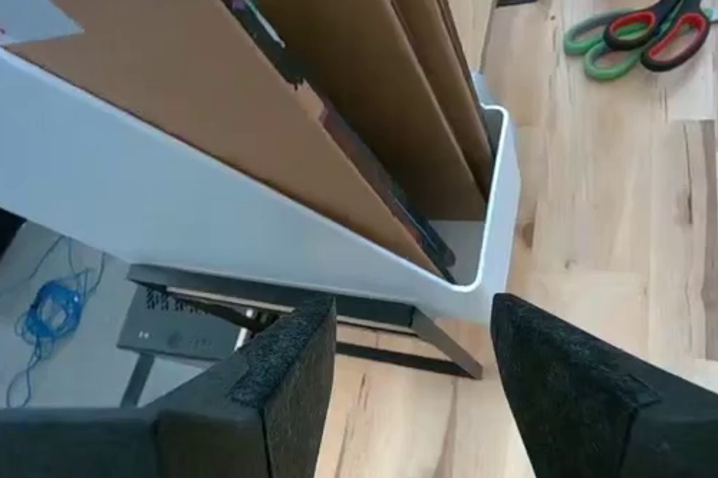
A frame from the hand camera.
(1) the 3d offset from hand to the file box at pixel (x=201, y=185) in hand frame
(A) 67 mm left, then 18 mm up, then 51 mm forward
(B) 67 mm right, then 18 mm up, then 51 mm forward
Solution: A
